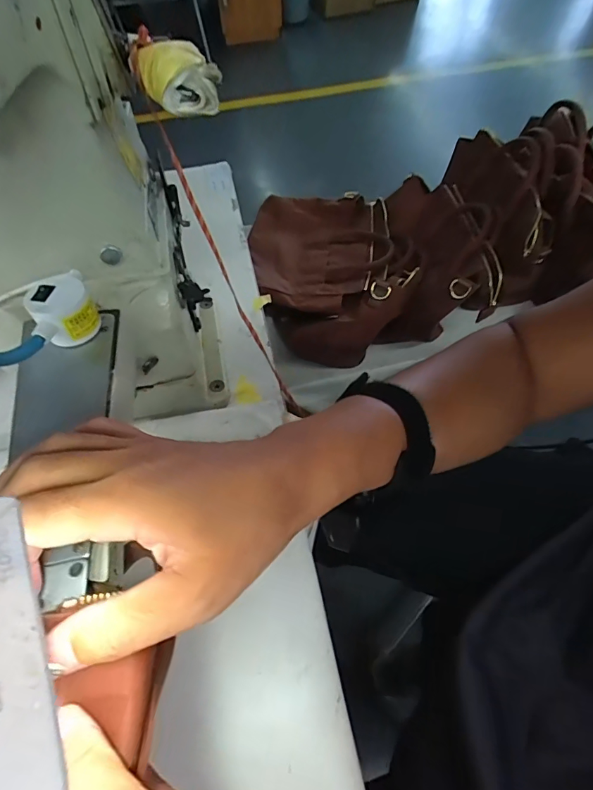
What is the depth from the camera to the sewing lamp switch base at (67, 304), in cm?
28.8
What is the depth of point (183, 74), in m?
0.23
